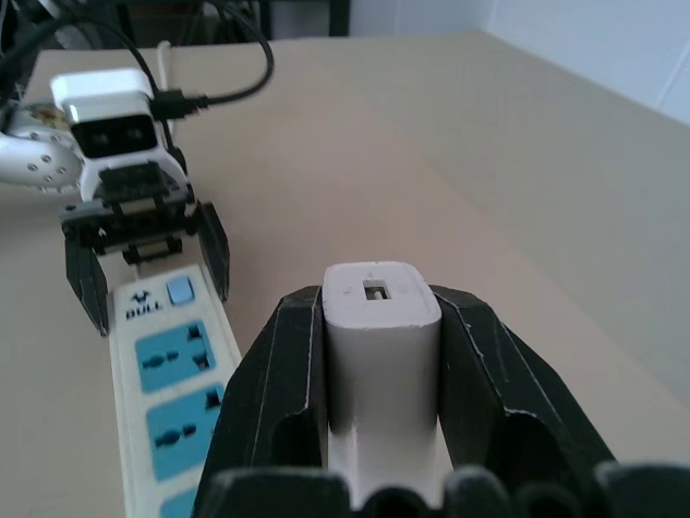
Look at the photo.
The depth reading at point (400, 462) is 87 millimeters.
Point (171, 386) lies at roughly 201 millimeters from the camera.
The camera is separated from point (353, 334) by 76 millimeters.
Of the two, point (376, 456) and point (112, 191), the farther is point (112, 191).
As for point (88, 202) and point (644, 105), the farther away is point (644, 105).
